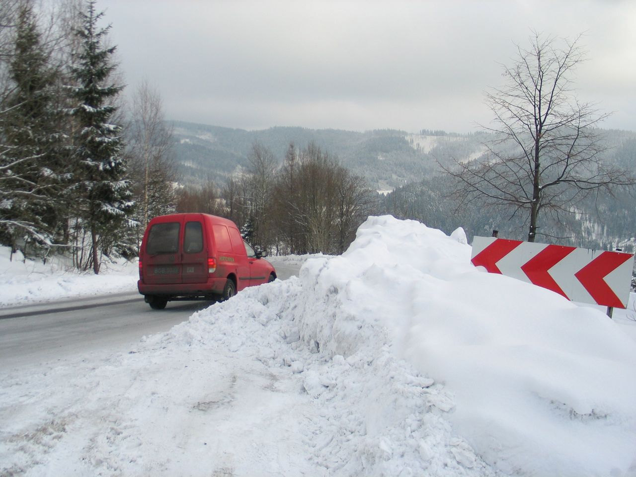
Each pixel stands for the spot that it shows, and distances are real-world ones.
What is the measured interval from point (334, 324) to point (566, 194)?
10.9 m

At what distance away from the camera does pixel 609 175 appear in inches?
469

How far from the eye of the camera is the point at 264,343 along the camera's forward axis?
5.78 meters

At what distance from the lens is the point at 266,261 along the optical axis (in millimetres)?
12672

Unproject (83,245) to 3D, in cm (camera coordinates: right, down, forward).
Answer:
(-1107, 32, 2114)

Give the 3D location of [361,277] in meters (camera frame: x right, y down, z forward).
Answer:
(0.56, 0.50, 5.78)

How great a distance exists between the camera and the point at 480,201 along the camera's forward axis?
45.6 feet

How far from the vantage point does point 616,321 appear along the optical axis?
6.32 meters

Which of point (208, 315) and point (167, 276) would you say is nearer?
point (208, 315)

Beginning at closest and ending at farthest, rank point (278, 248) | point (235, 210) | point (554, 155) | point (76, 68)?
1. point (554, 155)
2. point (76, 68)
3. point (278, 248)
4. point (235, 210)

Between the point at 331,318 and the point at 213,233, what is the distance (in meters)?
5.24

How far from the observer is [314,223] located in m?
46.5

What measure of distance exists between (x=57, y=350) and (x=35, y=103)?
522 inches

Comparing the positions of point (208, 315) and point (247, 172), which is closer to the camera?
point (208, 315)

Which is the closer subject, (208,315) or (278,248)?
(208,315)

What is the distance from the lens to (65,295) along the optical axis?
13.6m

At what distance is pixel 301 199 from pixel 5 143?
35.1 m

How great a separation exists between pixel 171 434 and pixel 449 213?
14.0 m

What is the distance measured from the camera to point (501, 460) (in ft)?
8.88

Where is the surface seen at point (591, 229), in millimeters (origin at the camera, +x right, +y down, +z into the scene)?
(8850, -282, 14531)

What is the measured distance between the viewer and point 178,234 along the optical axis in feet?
31.7

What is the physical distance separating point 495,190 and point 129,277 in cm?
1476

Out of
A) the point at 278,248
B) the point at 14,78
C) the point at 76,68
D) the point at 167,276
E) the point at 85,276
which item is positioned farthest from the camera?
the point at 278,248
